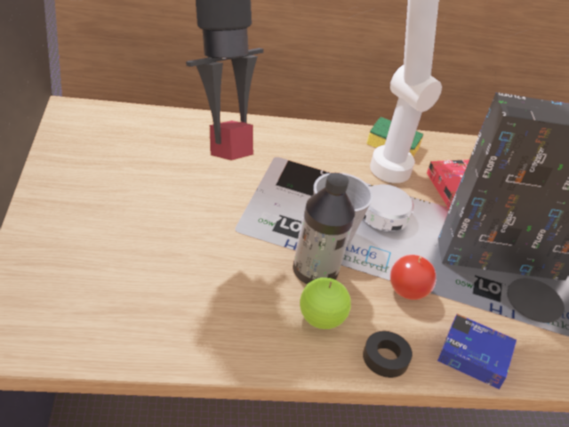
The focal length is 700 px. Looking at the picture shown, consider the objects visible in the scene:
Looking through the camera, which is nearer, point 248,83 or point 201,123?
point 248,83

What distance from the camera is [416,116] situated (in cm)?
115.3

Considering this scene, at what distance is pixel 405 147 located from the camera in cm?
119.4

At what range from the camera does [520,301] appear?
1.045 metres

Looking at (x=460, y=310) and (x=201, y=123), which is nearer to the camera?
(x=460, y=310)

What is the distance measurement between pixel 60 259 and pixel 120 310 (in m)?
0.128

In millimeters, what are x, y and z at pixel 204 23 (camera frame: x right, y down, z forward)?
(-99, -234, 858)

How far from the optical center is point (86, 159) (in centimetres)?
115.6

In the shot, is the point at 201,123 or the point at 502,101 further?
the point at 201,123

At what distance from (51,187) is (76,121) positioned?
185 millimetres

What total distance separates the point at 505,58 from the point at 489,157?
61.2 centimetres

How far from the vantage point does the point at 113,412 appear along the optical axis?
1.549 m

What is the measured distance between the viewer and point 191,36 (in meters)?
1.407

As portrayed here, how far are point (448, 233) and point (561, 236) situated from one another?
0.538 ft

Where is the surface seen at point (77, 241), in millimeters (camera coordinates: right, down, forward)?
(-301, 41, 1014)

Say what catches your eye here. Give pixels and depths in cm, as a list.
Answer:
- block (232, 140): 91.0 cm

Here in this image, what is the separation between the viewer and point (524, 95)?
5.059 ft

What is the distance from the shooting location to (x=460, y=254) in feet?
3.523
